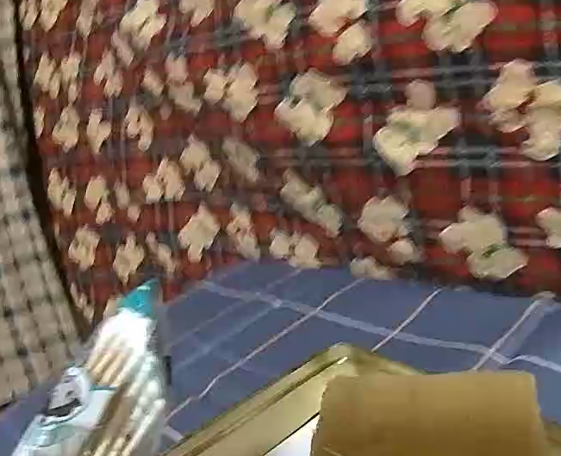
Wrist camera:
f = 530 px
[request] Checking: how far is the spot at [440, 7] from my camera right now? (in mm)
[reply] 367 millimetres
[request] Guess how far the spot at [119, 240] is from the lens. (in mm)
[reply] 867 millimetres
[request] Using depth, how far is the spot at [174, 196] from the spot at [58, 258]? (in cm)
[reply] 34.6 centimetres
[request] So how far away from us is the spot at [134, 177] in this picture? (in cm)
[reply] 79.7 centimetres
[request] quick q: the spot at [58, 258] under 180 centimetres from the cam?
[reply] Yes
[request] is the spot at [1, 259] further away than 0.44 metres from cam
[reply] Yes
